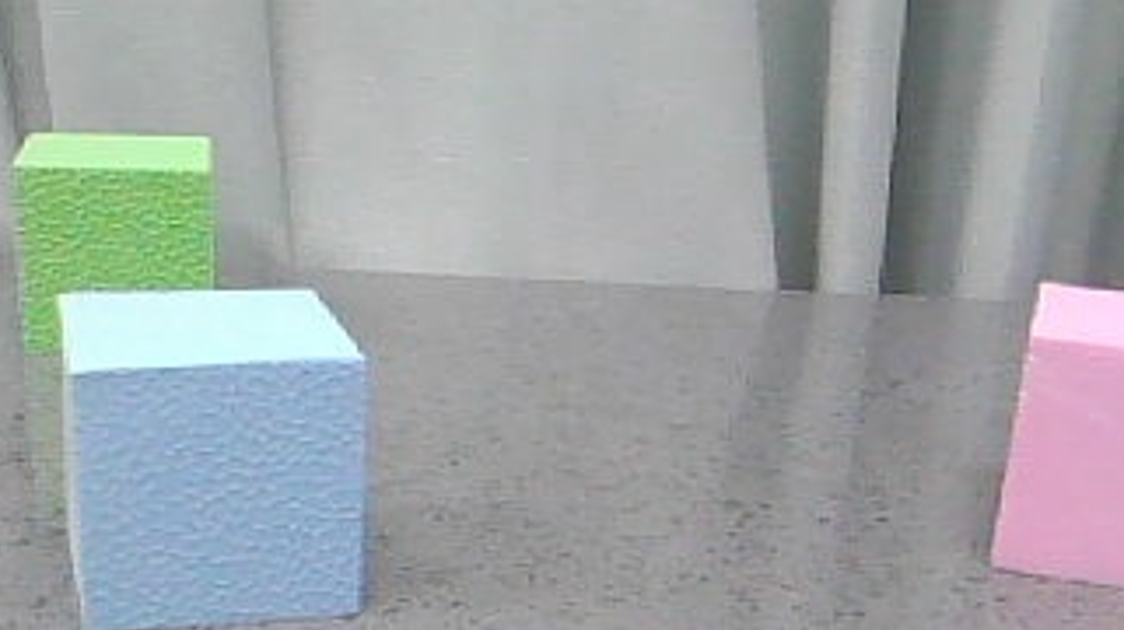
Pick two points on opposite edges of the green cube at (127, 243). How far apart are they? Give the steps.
Real size ~ 6.1 cm
Edges: (15, 243), (215, 243)
Size in pixels = 215 - 15 = 200 px
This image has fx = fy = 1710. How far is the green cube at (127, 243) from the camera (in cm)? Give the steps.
Distance from the camera = focal length * real size / size in pixels = 1710 * 6.1 / 200 = 52.2 cm
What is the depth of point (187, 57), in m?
0.650
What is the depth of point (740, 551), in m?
0.428
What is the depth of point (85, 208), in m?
0.541
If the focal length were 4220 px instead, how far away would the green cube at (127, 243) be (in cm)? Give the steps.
Distance from the camera = focal length * real size / size in pixels = 4220 * 6.1 / 200 = 128.7 cm
